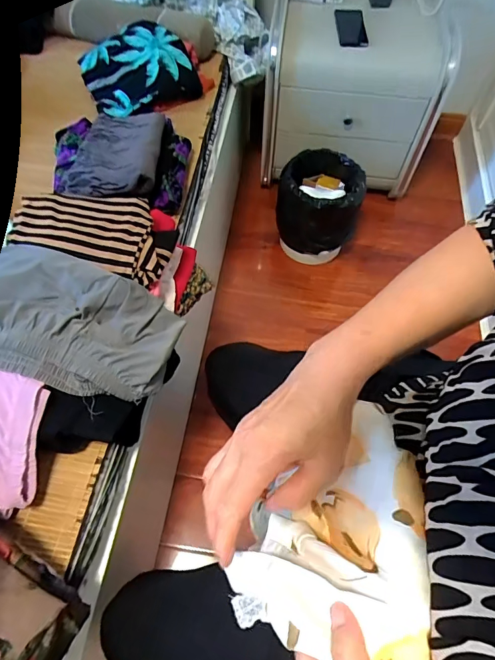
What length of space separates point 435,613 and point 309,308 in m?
1.020

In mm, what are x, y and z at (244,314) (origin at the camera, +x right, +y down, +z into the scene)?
(-9, -46, 1206)

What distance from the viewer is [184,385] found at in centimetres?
108.4

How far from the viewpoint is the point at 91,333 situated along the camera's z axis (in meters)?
0.562

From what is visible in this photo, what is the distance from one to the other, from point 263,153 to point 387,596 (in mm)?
1412

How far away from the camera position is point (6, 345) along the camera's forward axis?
53.4 centimetres

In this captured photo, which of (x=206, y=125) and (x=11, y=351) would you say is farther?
(x=206, y=125)

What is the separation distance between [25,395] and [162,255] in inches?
10.61

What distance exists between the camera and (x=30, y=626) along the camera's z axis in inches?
15.85

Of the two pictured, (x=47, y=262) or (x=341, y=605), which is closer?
(x=341, y=605)

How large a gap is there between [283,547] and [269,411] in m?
0.121

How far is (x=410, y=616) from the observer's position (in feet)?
0.778

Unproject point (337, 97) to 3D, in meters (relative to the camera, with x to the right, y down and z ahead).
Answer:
(0.252, -0.652, 1.155)

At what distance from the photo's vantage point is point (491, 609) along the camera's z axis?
0.196 metres

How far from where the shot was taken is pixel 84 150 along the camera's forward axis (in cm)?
81.8

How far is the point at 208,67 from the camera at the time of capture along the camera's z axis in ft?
3.559

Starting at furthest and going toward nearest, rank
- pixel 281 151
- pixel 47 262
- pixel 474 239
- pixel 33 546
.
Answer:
1. pixel 281 151
2. pixel 47 262
3. pixel 33 546
4. pixel 474 239

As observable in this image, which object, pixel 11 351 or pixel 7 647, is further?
pixel 11 351

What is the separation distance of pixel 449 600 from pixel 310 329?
1003 millimetres

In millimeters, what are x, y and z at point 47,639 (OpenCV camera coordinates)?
(-197, 306, 406)

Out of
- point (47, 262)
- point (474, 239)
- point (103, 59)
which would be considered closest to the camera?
point (474, 239)

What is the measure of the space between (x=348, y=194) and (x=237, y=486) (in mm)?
971

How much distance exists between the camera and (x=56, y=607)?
1.381 ft
